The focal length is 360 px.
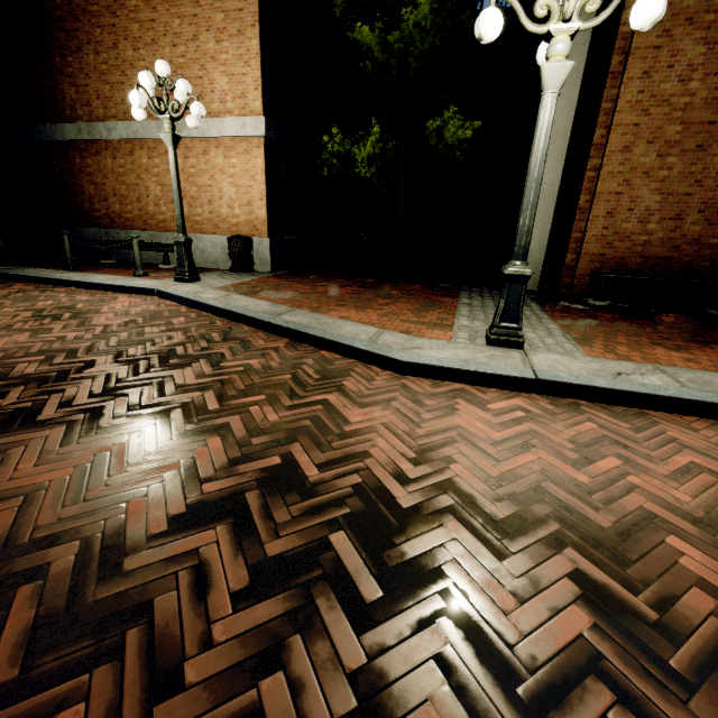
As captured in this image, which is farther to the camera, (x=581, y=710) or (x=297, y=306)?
(x=297, y=306)

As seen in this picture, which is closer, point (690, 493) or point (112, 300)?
point (690, 493)

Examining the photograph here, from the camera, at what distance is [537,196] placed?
356 centimetres

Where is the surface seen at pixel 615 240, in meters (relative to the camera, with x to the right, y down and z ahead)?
(5.20, -2.40, 7.28)

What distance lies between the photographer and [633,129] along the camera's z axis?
21.9 ft

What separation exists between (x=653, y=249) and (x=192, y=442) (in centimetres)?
889

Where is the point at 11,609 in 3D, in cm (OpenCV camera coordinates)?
(-122, 88, 126)

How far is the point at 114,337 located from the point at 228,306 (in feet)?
4.93

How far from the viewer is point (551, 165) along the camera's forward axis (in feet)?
25.5

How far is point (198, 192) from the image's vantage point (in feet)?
30.8

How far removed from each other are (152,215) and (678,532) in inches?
474

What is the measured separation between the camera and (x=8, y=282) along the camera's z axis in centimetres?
721

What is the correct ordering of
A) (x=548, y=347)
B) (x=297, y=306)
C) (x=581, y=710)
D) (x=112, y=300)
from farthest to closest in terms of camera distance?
(x=112, y=300)
(x=297, y=306)
(x=548, y=347)
(x=581, y=710)

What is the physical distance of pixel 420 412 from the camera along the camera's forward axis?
109 inches

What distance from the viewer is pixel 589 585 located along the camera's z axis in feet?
4.77

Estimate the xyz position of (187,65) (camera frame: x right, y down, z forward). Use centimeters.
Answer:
(-402, -690, 845)

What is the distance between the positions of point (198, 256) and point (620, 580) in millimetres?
10705

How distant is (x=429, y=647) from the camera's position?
1.20 metres

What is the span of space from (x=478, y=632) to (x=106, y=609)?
132 centimetres

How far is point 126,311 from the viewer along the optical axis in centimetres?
538

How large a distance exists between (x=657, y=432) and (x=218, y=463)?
307cm

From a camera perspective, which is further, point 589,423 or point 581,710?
point 589,423

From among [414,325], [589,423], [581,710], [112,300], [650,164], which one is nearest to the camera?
[581,710]
